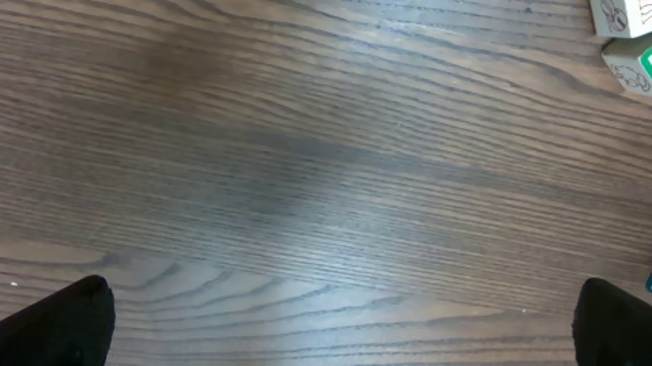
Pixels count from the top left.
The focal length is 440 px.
Q: How far to the left or right of where the gripper is pointing is the whitish block at (637, 0)?
A: right: 14.3 cm
B: left: 14.3 cm
A: A
Q: In the direction the gripper is pointing, how far off is the whitish block at (637, 0)?
A: 14.7 cm
B: 5.8 cm
C: 3.7 cm
D: 9.2 cm
A: A
Q: Up or down, in the image from the gripper's camera, to point the fingers at the whitish block at (637, 0)?
A: up
B: down
A: A
